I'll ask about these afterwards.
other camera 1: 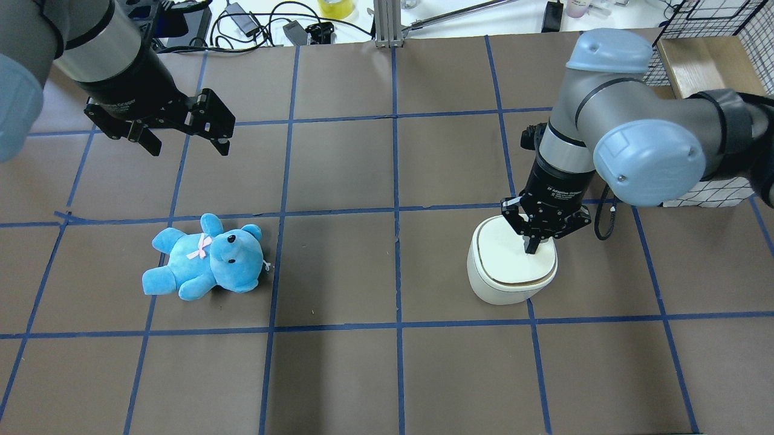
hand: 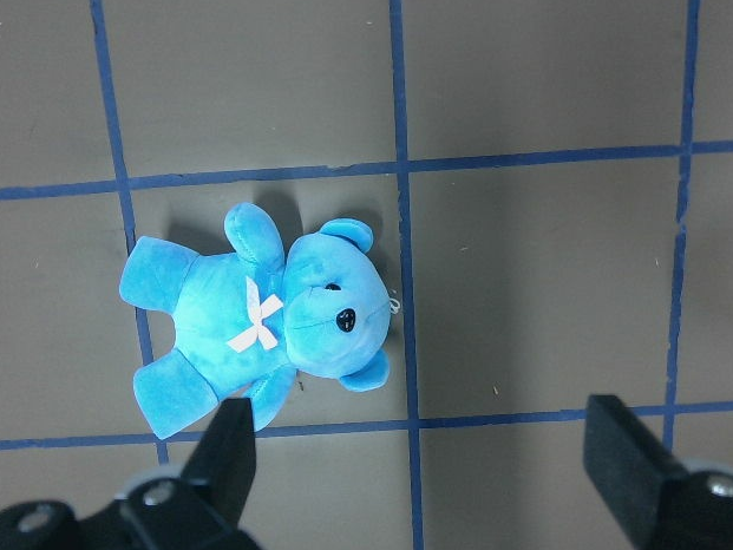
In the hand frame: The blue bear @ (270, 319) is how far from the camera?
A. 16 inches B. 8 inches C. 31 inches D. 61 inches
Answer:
A.
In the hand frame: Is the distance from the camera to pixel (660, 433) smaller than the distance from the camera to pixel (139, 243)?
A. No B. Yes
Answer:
A.
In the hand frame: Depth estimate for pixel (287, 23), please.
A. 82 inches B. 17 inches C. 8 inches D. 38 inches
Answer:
B.
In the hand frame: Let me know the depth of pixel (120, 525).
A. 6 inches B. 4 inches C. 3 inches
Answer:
B.
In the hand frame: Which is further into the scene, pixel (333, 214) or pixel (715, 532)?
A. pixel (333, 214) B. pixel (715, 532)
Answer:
A.
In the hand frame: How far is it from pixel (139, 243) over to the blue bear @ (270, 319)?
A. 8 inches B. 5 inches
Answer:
B.
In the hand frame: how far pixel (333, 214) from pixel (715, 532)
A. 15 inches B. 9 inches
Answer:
A.
